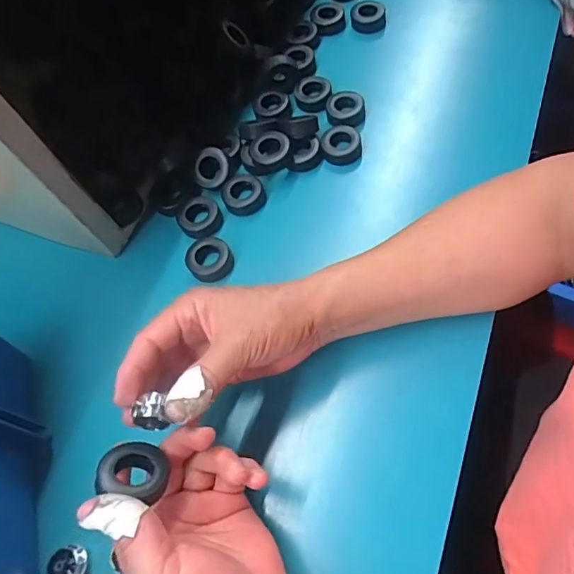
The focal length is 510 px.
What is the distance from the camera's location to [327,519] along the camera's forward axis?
351mm

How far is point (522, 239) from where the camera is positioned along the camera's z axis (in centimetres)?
32.3

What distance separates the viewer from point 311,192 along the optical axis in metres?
0.457

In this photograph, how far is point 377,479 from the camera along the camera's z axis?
1.154 ft

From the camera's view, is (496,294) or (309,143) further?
(309,143)

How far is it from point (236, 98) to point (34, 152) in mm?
237

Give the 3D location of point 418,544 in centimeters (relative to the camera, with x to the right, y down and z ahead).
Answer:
(9.0, 17.4, 33.4)

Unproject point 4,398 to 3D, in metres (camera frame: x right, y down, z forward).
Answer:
(-0.189, 0.076, 0.370)

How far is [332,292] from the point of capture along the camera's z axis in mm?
336

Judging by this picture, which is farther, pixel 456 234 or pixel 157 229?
pixel 157 229

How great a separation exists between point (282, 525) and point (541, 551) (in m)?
0.173

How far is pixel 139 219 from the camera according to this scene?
497 mm

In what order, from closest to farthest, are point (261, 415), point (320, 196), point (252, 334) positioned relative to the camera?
point (252, 334)
point (261, 415)
point (320, 196)

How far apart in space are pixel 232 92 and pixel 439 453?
1.371 ft

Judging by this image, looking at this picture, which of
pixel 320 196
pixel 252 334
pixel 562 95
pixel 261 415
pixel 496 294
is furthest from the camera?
pixel 562 95

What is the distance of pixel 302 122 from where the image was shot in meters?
0.477

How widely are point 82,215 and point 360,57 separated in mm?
330

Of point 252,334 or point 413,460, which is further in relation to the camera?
point 413,460

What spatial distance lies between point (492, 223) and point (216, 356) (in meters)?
0.198

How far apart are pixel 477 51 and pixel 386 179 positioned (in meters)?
0.223

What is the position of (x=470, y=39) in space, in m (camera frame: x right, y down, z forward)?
(0.211, -0.284, 0.558)

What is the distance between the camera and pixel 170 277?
520 millimetres

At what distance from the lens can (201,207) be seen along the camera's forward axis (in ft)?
1.575
